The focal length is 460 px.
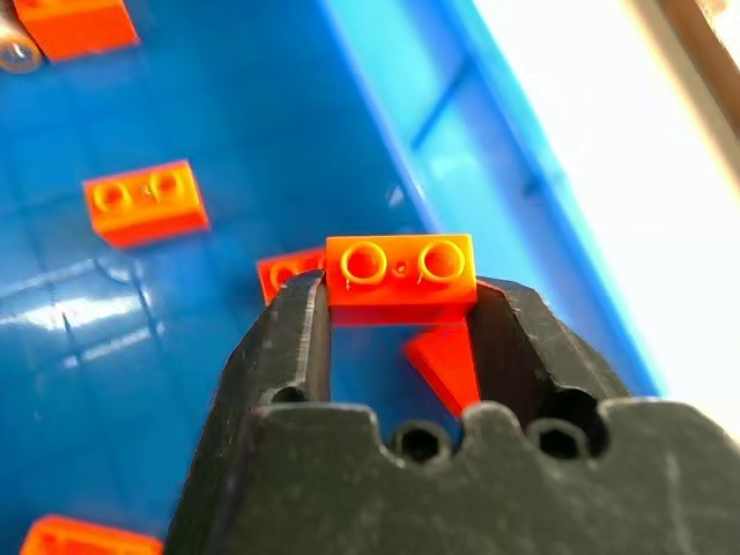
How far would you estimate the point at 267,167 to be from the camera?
0.164 m

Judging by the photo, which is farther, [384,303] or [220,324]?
[220,324]

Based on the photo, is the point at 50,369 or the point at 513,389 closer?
the point at 513,389

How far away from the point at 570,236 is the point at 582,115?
5.7 cm

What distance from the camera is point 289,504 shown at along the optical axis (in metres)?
0.048

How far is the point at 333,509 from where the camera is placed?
0.048m

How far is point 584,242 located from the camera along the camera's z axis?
0.585 feet

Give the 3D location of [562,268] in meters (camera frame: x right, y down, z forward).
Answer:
(0.076, -0.003, 0.174)

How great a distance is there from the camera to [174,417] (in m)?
0.137

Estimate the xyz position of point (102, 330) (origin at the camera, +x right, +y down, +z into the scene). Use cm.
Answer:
(-8.1, 1.7, 14.1)

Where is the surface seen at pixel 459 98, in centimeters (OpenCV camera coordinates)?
(3.8, -7.2, 18.4)

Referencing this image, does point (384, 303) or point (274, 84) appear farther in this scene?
point (274, 84)

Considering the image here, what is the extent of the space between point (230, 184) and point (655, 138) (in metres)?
0.180

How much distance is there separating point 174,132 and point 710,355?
219mm

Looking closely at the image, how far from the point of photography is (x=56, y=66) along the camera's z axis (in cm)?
15.6

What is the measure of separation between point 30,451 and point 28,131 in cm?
10.2

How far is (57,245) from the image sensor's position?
0.475 ft

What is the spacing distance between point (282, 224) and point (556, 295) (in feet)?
0.341

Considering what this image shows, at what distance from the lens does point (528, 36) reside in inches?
7.80

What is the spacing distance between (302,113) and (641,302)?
149 mm

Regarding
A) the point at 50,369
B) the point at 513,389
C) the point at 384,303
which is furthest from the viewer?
the point at 50,369

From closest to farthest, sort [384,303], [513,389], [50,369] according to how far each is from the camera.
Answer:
[513,389], [384,303], [50,369]

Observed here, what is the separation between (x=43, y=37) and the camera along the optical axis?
0.145 meters
